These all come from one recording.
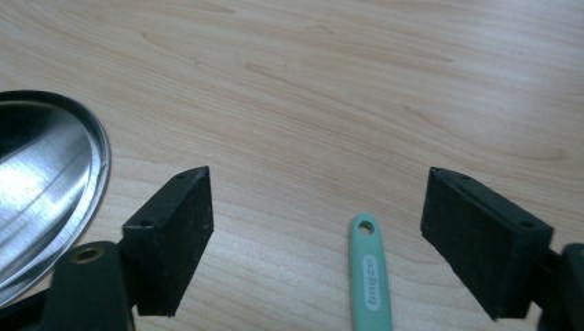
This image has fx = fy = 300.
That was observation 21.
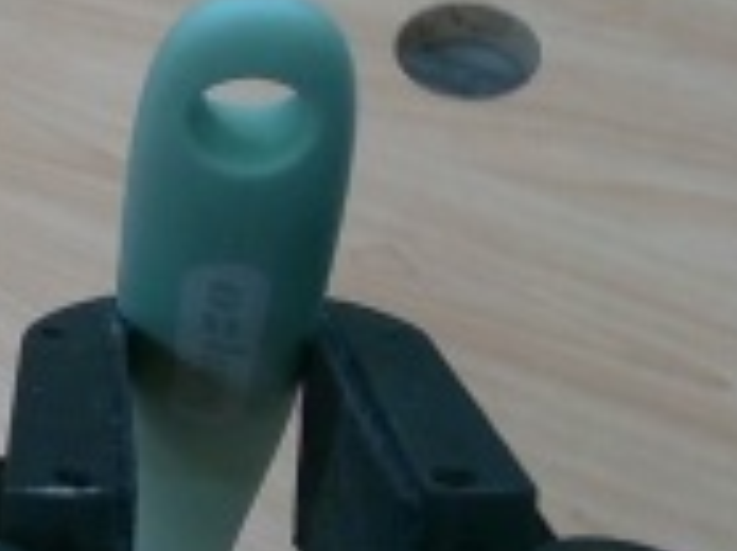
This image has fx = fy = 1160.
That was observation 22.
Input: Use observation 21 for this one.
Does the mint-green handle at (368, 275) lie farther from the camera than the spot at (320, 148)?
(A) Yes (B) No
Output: B
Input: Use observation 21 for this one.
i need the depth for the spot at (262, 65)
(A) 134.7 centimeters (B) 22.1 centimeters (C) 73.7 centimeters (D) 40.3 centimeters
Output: B
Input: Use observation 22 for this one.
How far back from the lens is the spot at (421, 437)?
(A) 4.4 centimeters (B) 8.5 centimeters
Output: B
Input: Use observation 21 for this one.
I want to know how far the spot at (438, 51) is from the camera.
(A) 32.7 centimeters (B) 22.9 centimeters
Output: B
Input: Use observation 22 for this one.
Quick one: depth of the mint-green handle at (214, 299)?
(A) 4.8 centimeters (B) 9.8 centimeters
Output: B
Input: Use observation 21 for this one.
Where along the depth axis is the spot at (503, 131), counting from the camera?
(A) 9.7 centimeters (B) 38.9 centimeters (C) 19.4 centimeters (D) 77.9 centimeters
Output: C
